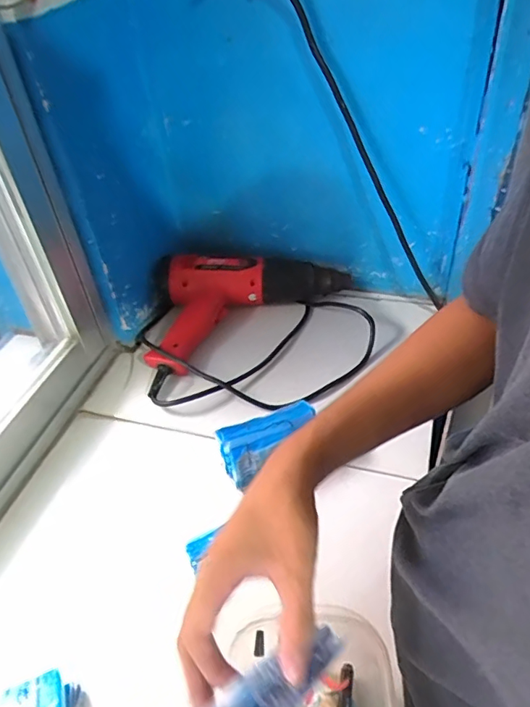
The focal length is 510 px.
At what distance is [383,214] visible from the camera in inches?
26.69

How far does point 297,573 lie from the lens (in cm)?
29.9

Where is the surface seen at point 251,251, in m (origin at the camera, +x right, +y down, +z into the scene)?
(-0.020, -0.150, 0.758)

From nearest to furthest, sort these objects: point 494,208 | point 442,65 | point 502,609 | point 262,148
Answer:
point 502,609
point 442,65
point 494,208
point 262,148

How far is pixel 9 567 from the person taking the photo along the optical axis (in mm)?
506

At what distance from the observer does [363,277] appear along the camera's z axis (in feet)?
2.450

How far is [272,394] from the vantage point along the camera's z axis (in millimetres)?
623

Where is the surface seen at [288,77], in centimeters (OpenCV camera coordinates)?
(2.8, -33.1, 61.8)

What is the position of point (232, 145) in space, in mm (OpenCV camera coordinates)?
(-43, -278, 687)

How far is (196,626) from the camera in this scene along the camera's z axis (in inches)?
11.96

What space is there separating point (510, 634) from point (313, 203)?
57.1cm

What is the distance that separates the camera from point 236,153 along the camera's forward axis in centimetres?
69.1

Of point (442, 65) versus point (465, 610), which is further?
point (442, 65)

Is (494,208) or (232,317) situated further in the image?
(232,317)

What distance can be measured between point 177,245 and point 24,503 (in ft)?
1.297

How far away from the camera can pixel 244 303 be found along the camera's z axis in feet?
2.349

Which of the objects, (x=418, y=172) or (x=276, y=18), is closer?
(x=276, y=18)

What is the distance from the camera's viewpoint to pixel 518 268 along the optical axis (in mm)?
313

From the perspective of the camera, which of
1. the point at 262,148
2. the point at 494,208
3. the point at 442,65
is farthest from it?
the point at 262,148

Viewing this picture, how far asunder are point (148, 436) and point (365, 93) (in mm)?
458

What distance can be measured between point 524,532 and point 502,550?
0.064ft

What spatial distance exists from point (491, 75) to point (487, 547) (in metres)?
0.469

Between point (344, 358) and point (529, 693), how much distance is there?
452 mm
